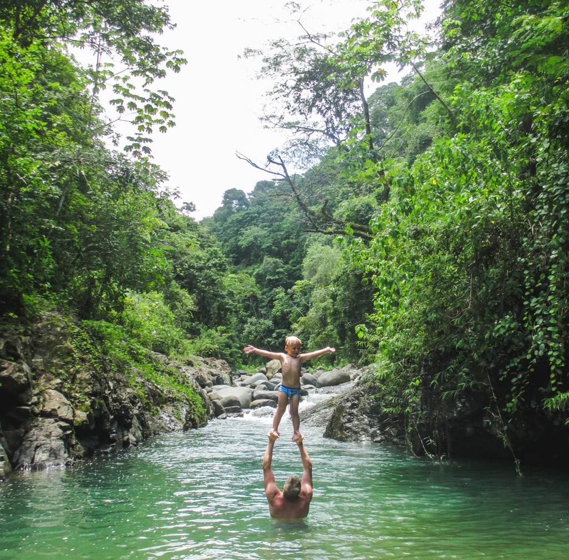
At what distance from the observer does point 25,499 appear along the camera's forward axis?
5949 millimetres

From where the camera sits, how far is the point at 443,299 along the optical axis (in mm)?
8461

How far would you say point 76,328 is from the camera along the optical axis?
10.8 metres

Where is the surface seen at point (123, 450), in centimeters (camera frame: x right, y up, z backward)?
(-344, -364, -1016)

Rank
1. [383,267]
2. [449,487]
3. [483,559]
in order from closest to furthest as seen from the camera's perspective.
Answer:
1. [483,559]
2. [449,487]
3. [383,267]

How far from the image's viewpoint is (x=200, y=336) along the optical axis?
34.0 meters

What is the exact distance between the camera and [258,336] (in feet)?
160

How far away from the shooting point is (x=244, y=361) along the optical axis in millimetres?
48156

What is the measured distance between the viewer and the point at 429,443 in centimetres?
962

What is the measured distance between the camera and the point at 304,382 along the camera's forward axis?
26.9 meters

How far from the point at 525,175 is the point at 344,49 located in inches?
200

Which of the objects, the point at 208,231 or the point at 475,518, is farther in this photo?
the point at 208,231

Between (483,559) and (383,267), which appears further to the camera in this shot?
(383,267)

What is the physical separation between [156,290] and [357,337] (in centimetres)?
1037

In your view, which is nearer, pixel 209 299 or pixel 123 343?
pixel 123 343

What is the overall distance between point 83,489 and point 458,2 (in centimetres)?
1467

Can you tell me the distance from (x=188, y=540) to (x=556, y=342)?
490cm

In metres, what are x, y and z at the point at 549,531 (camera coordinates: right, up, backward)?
(2.68, -2.54, -4.81)

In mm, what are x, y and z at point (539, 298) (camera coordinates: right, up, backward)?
(3247, -234, -6082)

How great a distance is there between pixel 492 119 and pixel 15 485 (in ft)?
28.8

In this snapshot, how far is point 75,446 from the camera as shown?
877 cm

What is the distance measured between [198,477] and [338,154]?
10520 mm

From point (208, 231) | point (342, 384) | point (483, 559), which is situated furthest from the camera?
point (208, 231)
